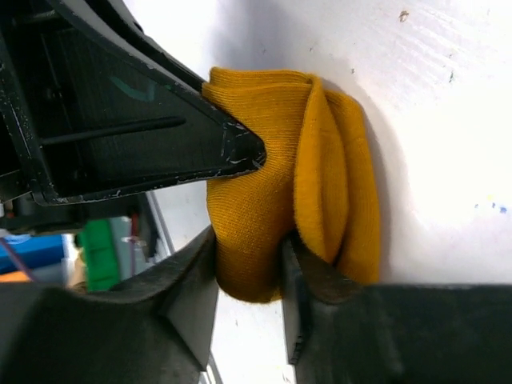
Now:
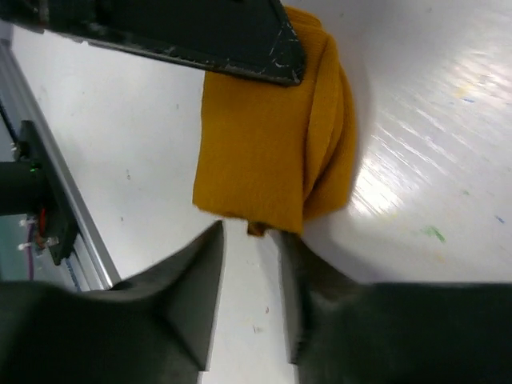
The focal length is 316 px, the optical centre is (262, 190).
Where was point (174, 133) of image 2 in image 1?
hidden
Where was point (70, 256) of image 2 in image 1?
[153, 256]
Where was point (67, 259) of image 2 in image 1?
[152, 258]
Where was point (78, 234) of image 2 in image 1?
[158, 240]
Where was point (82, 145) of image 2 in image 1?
hidden
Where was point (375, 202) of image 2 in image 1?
hidden
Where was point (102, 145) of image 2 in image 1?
hidden
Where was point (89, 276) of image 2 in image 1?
hidden
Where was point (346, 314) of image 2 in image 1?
on the gripper
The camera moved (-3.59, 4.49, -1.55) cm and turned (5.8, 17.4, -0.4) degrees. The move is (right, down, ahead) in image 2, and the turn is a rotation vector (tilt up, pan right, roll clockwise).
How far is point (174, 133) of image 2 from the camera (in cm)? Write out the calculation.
In image 1: hidden, so can't triangulate
Depth by eye: about 21.6 cm
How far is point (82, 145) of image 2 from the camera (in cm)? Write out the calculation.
In image 1: hidden, so can't triangulate
Depth by eye: about 32.2 cm
